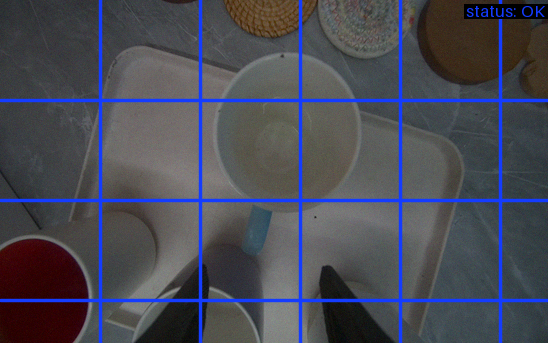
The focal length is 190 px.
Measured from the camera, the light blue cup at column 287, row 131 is 205 millimetres away.
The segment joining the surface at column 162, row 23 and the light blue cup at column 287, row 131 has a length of 181 millimetres.
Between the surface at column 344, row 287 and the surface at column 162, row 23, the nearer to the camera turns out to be the surface at column 344, row 287.
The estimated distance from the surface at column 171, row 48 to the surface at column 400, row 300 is 360 millimetres.
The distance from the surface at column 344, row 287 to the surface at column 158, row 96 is 235 millimetres.
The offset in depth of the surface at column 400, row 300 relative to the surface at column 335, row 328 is 128 millimetres.
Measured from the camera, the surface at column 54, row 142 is 218 millimetres away.
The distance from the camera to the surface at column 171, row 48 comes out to 217 millimetres.
